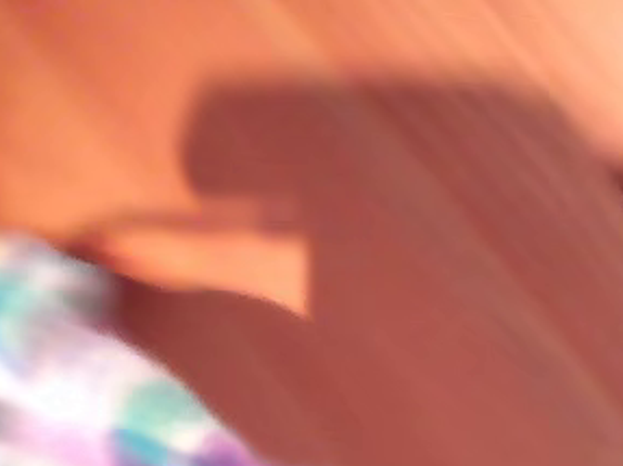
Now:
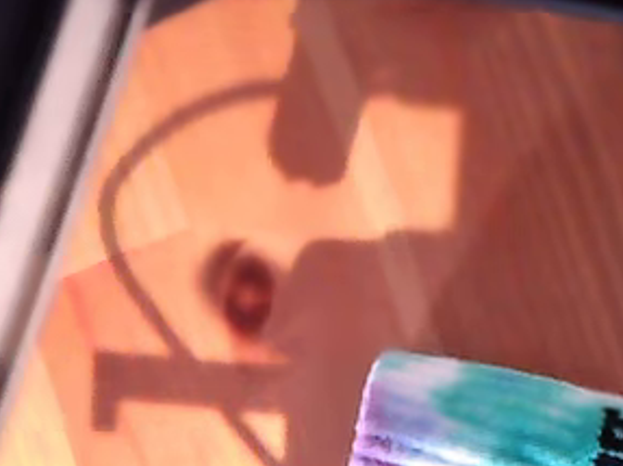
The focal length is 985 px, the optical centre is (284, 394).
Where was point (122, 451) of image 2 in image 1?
out of view
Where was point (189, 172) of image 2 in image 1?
out of view
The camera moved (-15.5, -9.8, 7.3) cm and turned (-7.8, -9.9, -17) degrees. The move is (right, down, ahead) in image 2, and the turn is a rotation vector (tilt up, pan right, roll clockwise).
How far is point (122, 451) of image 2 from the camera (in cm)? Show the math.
Match in image 1: out of view, so can't triangulate
Estimated depth ~ 24.2 cm
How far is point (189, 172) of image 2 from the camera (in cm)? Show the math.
Match in image 1: out of view, so can't triangulate
Estimated depth ~ 23.5 cm
